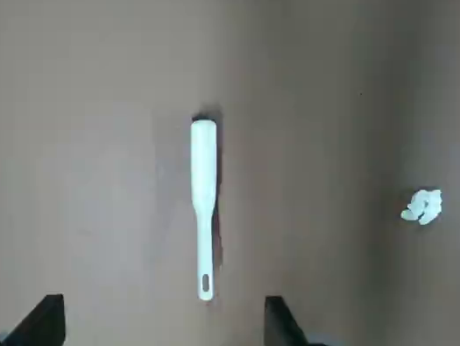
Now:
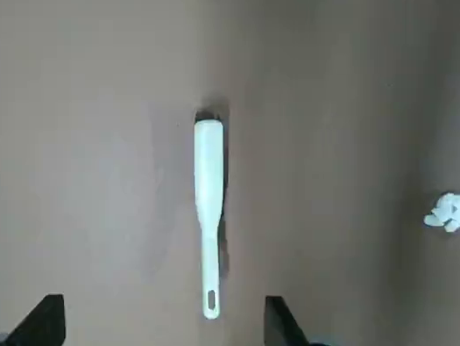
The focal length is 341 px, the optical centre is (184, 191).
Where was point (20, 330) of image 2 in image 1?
on the gripper
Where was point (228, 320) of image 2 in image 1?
[224, 310]
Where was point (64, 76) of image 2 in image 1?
[77, 86]
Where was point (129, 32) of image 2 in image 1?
[134, 48]
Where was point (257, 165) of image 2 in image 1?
[247, 164]
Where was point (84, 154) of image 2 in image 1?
[93, 155]
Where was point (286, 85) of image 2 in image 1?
[272, 93]
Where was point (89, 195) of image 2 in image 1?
[96, 192]
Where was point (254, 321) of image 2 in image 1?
[248, 313]
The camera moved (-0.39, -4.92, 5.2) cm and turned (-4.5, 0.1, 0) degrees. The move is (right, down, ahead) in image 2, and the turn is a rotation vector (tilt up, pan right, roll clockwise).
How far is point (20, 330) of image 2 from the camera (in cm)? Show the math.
Match in image 1: it moves with the camera, so can't triangulate
Depth ≈ 11.7 cm
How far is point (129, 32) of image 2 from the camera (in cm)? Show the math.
Match in image 1: (134, 48)
Lens distortion: small
Corrected for the turn = (134, 48) rotated by (4.5, -0.1, 0) degrees = (132, 15)
Disparity in y = 15 - 32 = -17 px
Pixels from centre = 15 - 191 = -176 px
Depth = (focal length · move down - pixels from centre · move ahead) / disparity = (341 · (-4.92) - (-176) · 5.2) / (-17) = (-1677.72 - (-915.2)) / (-17) = -762.52 / (-17) = 44.9 cm
